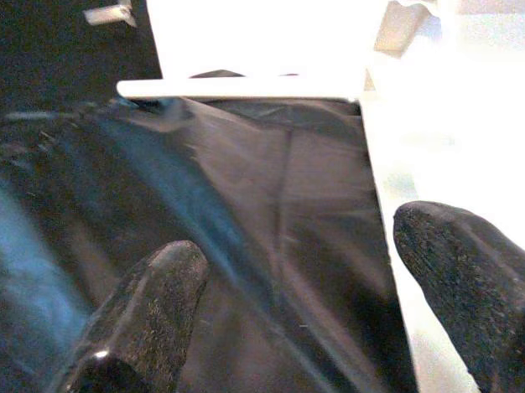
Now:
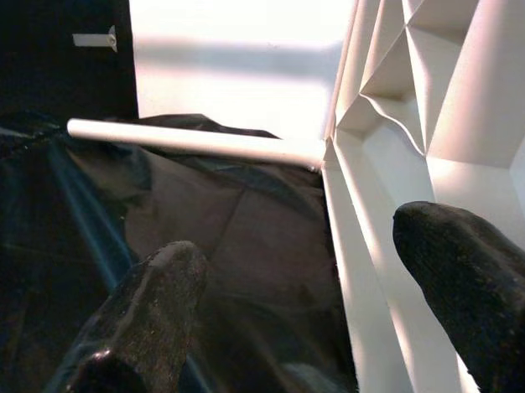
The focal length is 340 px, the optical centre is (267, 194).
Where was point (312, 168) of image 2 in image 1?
[350, 100]
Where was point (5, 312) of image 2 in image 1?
[119, 248]
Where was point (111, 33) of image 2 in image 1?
[121, 2]
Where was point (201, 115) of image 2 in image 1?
[225, 70]
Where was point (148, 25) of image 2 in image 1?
out of view
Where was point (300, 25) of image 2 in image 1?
out of view
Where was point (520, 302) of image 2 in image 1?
on the gripper
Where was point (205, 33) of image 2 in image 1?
out of view
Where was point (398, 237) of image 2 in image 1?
on the gripper
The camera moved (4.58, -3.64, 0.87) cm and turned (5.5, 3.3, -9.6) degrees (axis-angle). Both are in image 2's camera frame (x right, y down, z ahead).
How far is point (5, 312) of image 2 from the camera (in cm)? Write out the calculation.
Match in image 1: (119, 248)
Lens distortion: small
Without the rotation = (119, 248) rotated by (-5.5, -3.3, 9.6) degrees = (82, 255)
Shift in x = 82 - 5 = 77 px
Pixels from centre = 82 - 267 = -185 px
Depth = (focal length * move right - pixels from centre * move ahead) / shift = (340 * 4.58 - (-185) * 0.87) / 77 = (1557.2 - (-160.95)) / 77 = 1718.15 / 77 = 22.3 cm
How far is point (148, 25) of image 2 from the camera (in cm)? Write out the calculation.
Match in image 1: out of view, so can't triangulate
Depth ~ 60.3 cm
